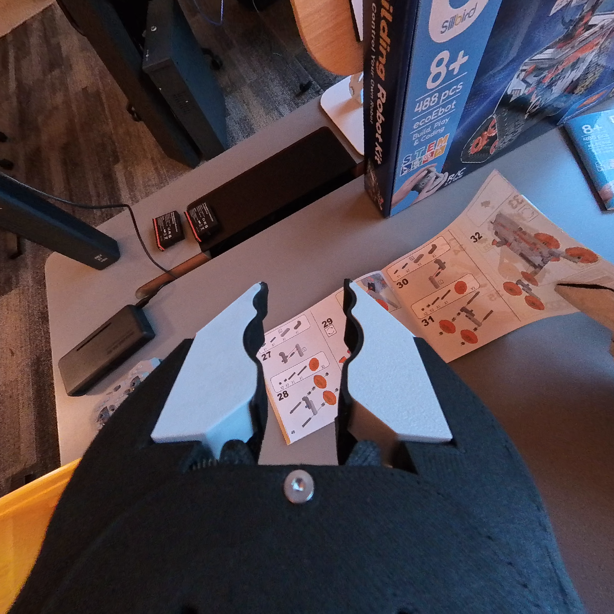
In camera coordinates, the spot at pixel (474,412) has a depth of 7 centimetres.
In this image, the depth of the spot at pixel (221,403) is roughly 7 centimetres.
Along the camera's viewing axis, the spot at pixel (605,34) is 21 centimetres out.
